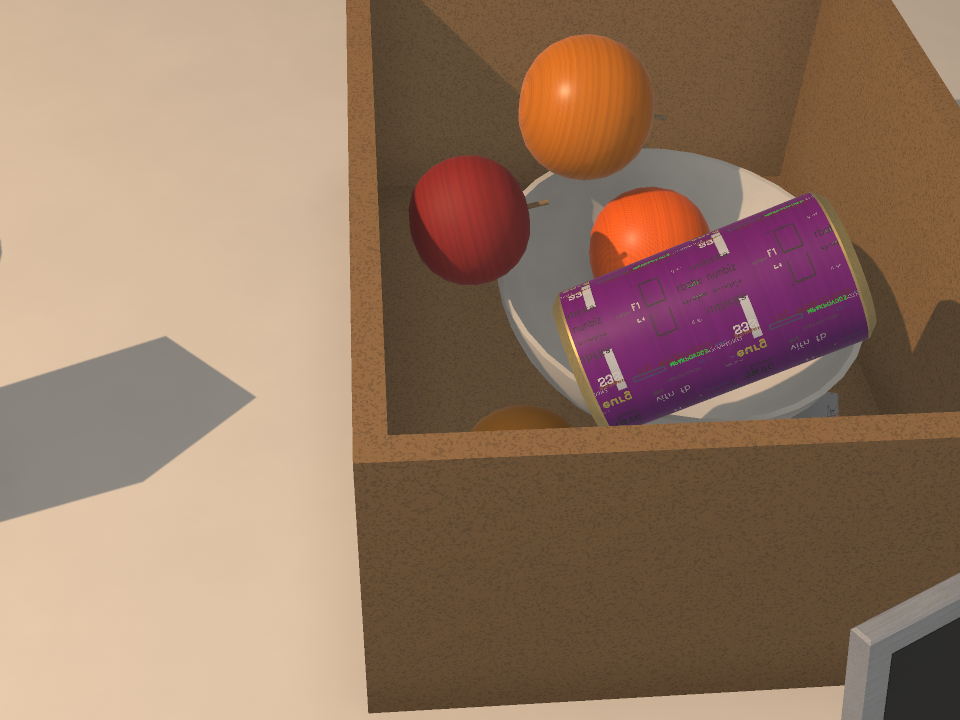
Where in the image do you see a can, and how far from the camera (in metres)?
(715, 313), 0.505 metres

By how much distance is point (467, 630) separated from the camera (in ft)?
1.718

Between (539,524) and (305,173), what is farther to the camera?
(305,173)

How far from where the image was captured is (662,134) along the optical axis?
82.7cm

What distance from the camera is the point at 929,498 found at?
48.7 cm

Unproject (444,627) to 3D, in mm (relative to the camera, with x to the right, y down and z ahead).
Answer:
(-15, 110, 521)

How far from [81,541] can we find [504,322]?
268 mm

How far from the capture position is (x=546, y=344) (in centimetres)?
65.8

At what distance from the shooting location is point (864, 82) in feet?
2.318

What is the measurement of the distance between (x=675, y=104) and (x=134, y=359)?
0.374 m

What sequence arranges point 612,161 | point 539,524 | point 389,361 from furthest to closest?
1. point 389,361
2. point 612,161
3. point 539,524

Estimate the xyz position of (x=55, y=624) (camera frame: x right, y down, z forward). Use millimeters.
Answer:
(-199, 124, 592)

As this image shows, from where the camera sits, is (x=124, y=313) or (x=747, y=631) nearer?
(x=747, y=631)

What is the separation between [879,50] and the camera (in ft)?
2.245

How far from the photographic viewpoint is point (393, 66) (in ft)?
2.543

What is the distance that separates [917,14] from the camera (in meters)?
1.031

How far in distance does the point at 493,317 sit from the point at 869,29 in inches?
10.45

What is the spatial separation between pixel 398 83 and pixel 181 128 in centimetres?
18.8
